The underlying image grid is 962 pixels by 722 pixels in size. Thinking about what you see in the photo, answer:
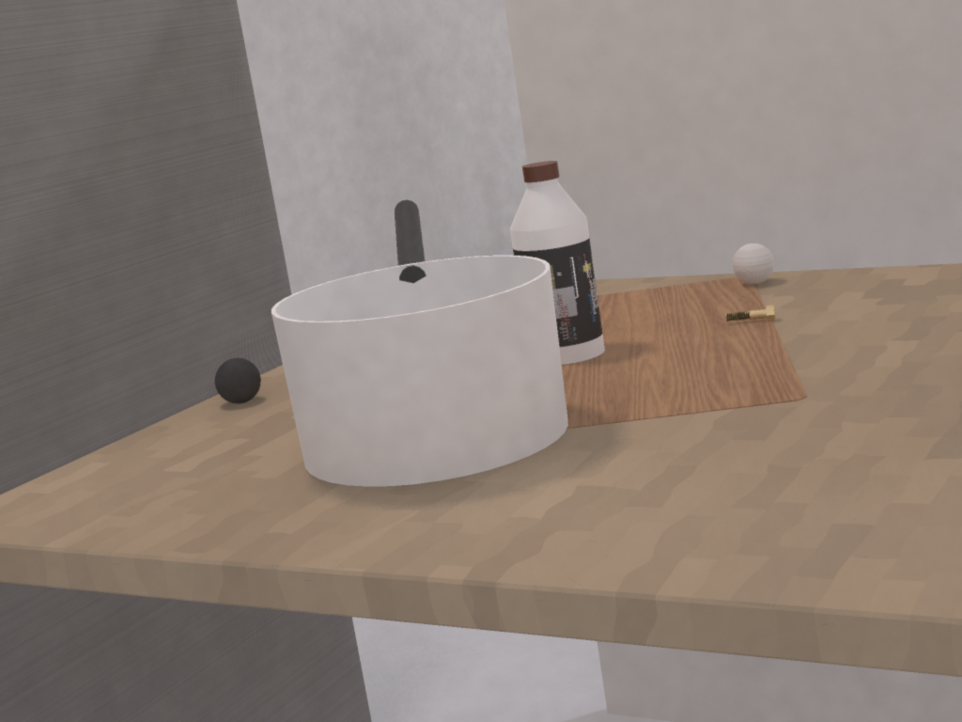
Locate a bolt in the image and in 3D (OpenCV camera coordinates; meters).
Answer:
(753, 314), at (0.236, -0.040, 1.254)

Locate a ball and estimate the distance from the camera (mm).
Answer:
(752,263), 1385 mm

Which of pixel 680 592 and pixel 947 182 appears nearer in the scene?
pixel 680 592

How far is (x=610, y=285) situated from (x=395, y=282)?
17.40 inches

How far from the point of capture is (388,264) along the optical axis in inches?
215.84

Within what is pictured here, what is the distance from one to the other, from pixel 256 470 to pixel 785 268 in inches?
33.44

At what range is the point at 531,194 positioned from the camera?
1.20 m

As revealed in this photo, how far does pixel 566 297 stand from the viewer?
3.948 ft

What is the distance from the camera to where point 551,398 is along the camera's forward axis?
1.00 metres

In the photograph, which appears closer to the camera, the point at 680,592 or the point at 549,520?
the point at 680,592

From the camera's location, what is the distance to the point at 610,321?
1.35 metres

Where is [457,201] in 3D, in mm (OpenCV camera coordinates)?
(-92, -634, 5768)

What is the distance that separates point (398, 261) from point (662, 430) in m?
0.28

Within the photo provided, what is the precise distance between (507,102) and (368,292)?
16.296 feet

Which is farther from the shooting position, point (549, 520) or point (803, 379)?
point (803, 379)

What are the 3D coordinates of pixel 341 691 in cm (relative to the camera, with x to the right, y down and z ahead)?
(-18.0, 42.6, 186.9)

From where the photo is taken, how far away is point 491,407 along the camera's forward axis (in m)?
0.96

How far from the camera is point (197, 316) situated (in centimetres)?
164.4

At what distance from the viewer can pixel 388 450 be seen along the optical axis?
0.96 metres
